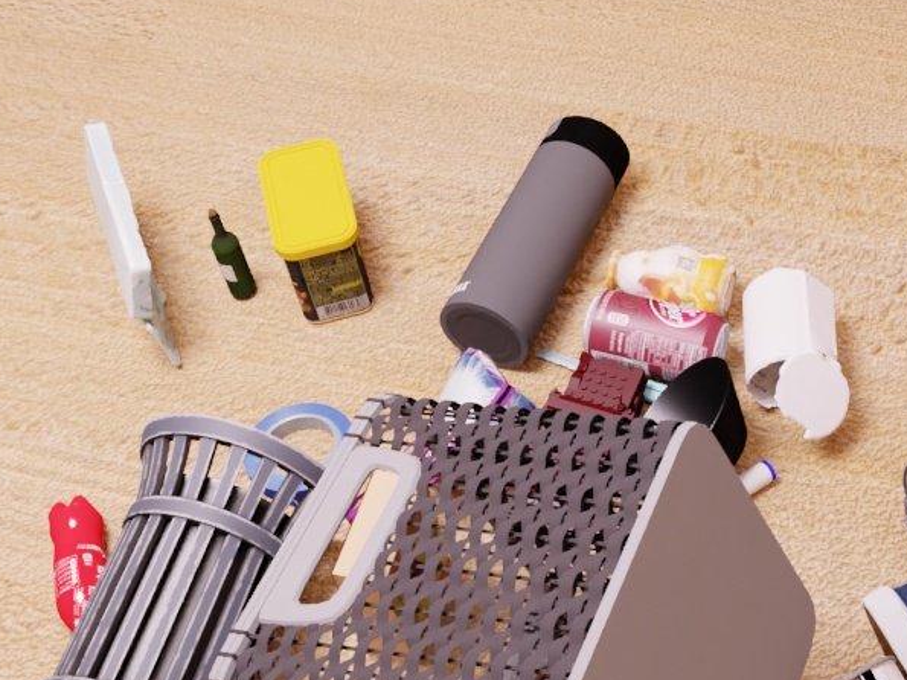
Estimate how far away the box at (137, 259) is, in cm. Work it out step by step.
Endpoints: (88, 124), (169, 362)
Real span ≈ 22.2 cm
Span in the image = √((169 - 88)² + (362 - 124)²) = 251 px
Focal length ≈ 1400 px
Distance from the camera = focal length · real span / span in the image = 1400 · 22.2 / 251 = 123.8 cm
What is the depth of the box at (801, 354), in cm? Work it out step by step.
Endpoints: (780, 267), (809, 441)
Real span ≈ 14.3 cm
Span in the image = √((809 - 780)² + (441 - 267)²) = 176 px
Distance from the camera = focal length · real span / span in the image = 1400 · 14.3 / 176 = 113.8 cm
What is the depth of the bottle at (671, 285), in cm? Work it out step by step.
Endpoints: (610, 261), (732, 292)
Real span ≈ 10.9 cm
Span in the image = √((732 - 610)² + (292 - 261)²) = 126 px
Distance from the camera = focal length · real span / span in the image = 1400 · 10.9 / 126 = 121.1 cm
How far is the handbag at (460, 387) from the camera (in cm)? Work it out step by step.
Endpoints: (348, 516), (524, 394)
Real span ≈ 17.0 cm
Span in the image = √((524 - 348)² + (516 - 394)²) = 214 px
Distance from the camera = focal length · real span / span in the image = 1400 · 17.0 / 214 = 111.2 cm
